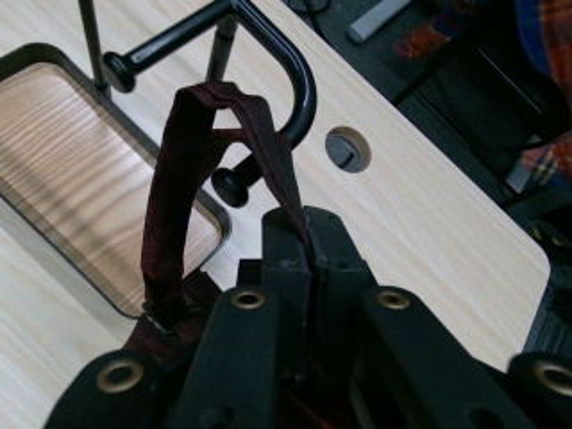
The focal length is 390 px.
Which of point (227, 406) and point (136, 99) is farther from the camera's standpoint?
point (136, 99)

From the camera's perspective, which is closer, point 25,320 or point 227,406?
point 227,406

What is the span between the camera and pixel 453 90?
145.6 cm

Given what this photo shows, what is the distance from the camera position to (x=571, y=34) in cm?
76.4

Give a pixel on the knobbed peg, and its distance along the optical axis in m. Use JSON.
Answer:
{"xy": [233, 188], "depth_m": 0.095}

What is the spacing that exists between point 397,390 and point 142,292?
23.9 cm

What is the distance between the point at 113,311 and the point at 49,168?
0.11 m

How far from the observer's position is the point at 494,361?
14.35 inches

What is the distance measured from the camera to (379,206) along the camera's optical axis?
0.37 metres

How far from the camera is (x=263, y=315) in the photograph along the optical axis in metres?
0.07

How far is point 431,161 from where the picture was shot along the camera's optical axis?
0.42 metres

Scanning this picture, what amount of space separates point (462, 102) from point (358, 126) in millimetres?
1242

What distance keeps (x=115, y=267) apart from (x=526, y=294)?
1.282 feet

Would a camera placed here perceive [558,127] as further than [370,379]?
Yes

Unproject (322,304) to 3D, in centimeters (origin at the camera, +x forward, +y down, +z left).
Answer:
(8.1, 1.9, -0.7)

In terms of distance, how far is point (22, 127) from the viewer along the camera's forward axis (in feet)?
0.88

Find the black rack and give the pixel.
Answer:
[292, 75]

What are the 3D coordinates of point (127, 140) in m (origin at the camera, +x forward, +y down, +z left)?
(0.293, -0.057, 0.122)

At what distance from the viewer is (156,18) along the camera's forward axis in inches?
13.67

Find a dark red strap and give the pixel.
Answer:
(192, 170)
